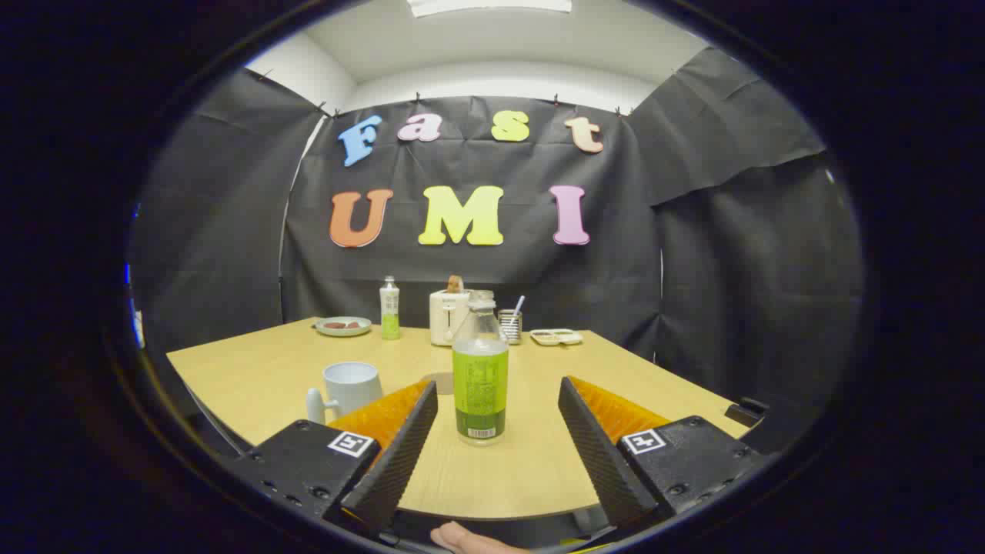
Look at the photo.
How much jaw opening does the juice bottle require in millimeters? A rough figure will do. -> 58 mm
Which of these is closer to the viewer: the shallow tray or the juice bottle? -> The juice bottle
